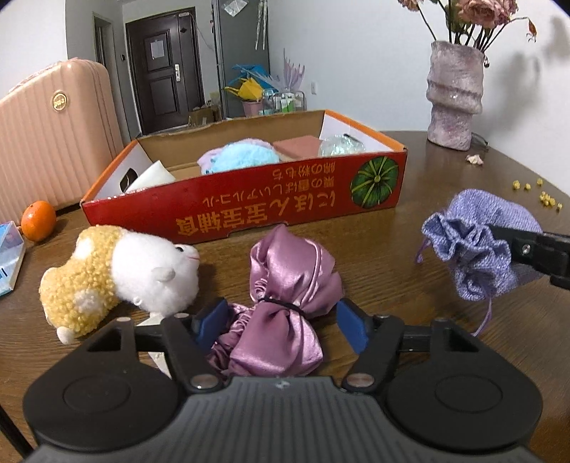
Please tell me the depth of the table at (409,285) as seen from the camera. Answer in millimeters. Approx. 196 millimeters
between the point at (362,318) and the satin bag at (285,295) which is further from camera The satin bag at (285,295)
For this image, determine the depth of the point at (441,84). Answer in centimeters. Approx. 41.2 centimeters
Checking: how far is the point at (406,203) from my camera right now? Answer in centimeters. Approx. 29.7 centimeters
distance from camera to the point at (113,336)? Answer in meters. Approx. 0.079 meters
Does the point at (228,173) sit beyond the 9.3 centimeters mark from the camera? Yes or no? Yes
